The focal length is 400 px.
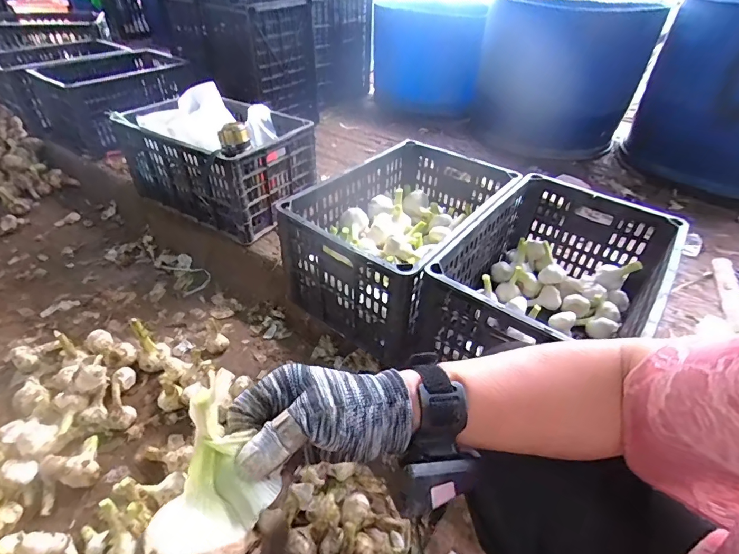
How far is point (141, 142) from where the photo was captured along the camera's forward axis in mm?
1010

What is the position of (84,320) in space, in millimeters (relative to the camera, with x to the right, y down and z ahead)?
(-663, 101, 940)

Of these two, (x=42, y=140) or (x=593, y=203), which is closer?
(x=593, y=203)

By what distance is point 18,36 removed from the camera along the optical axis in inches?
64.99

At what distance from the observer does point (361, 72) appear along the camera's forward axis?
180.7 cm

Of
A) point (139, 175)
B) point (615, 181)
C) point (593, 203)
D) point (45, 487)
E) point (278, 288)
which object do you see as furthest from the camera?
point (615, 181)

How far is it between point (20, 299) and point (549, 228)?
1236mm

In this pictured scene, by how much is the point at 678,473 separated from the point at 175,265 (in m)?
1.113

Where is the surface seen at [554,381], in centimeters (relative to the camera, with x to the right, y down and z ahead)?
(13.8, 7.8, 30.2)

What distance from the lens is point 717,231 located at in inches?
42.22

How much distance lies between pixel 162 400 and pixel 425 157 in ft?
2.437

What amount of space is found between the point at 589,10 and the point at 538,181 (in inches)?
22.33

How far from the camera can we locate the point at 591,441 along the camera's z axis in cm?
31.1

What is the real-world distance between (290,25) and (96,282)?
1022 mm

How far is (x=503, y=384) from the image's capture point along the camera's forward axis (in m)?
0.298

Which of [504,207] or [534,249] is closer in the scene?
[504,207]

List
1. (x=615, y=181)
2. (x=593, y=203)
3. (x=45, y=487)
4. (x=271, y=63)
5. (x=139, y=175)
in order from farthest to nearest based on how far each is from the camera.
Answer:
(x=271, y=63) > (x=615, y=181) > (x=139, y=175) > (x=593, y=203) > (x=45, y=487)

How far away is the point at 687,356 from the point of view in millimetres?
272

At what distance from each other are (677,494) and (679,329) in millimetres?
652

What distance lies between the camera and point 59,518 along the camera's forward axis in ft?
2.062

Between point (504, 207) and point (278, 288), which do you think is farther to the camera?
point (278, 288)

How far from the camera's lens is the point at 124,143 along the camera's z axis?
104.3 cm

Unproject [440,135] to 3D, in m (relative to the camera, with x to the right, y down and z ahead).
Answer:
(0.273, -0.543, 1.557)
